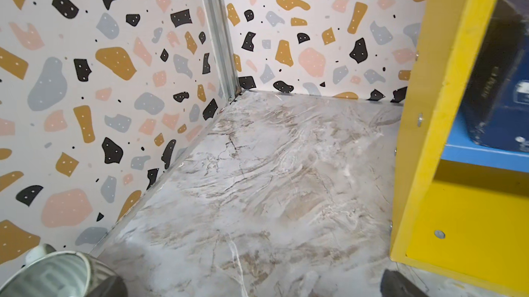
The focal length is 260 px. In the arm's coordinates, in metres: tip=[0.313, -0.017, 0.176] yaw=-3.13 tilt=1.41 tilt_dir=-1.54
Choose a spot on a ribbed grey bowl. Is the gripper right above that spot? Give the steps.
Ribbed grey bowl: at (33, 295)
Where the gripper would land: below the picture
Offset right in the picture ≈ -0.214 m
Offset up in the picture ≈ 0.069 m
Picture right, in the arm's axes = (cos(yaw), sin(yaw)) = (cos(-3.13), sin(-3.13)) = (-1.000, -0.012)
Picture up, in the arm's axes = (-sin(yaw), cos(yaw)) = (0.012, -1.000)
Move = offset right * picture right + offset up * picture up = -0.214 * (-1.000, -0.012) + 0.069 * (0.012, -1.000) = (0.215, -0.066) m
Goal = tip + move = (0.313, -0.017) + (0.215, -0.066) = (0.528, -0.083) m
Distance to move = sqrt(0.215^2 + (-0.066)^2) = 0.225 m
Lined up (within 0.02 m)? 0.225 >= 0.02, so no
